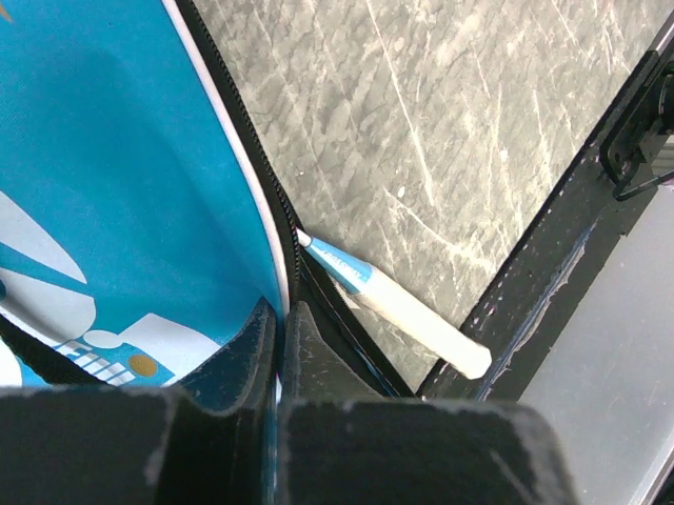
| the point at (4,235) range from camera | 7.6 inches. |
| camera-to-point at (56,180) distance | 7.0 inches. |
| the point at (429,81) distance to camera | 12.7 inches. |
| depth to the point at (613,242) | 19.2 inches. |
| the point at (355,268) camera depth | 12.4 inches. |
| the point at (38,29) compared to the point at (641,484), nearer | The point at (38,29). |
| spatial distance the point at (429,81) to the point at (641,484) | 27.2 inches. |
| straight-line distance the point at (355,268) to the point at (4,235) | 8.0 inches. |
